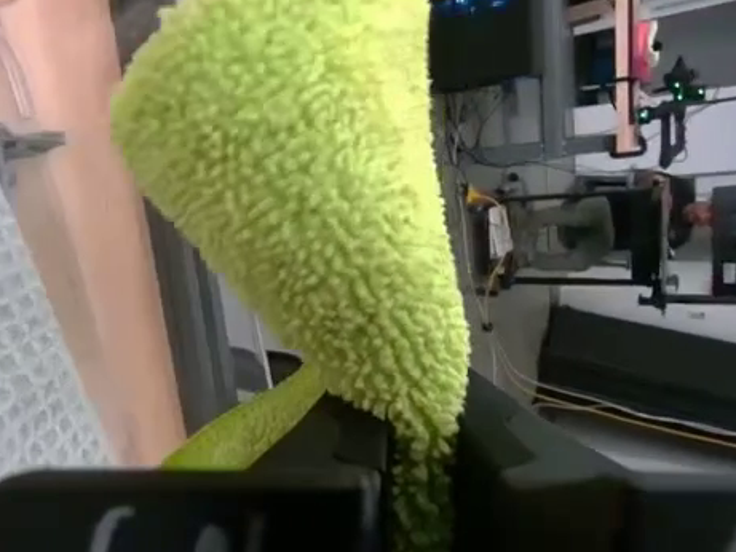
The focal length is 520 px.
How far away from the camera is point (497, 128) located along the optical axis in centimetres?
296.4

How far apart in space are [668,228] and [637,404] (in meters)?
1.641

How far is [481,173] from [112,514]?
3277 mm

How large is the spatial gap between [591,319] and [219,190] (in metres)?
4.593

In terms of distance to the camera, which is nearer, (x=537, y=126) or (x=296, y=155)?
(x=296, y=155)

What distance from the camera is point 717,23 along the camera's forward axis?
3645mm

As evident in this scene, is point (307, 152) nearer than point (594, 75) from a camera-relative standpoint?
Yes

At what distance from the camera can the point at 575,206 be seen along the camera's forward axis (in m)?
3.121

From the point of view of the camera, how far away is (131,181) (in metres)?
0.219

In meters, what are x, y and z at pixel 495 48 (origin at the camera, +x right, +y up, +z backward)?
(0.613, 1.101, -2.549)

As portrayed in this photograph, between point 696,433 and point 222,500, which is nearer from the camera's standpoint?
point 222,500

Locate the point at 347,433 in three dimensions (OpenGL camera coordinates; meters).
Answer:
(-0.003, -0.021, -0.068)

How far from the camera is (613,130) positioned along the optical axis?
8.727 ft

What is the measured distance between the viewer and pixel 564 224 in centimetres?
319.6

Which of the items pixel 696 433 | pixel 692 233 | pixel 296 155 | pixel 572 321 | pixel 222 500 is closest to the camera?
pixel 222 500

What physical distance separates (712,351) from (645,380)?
55.2 cm

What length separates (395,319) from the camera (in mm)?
78

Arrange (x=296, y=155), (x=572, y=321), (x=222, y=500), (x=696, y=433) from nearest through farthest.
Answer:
(x=222, y=500)
(x=296, y=155)
(x=696, y=433)
(x=572, y=321)

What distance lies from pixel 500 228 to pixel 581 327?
1512 mm

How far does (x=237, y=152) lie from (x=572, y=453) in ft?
0.198

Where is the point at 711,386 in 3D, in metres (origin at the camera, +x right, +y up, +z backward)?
(2.359, -0.765, -3.691)

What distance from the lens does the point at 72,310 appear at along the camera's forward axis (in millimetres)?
197

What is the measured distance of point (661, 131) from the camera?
2764mm
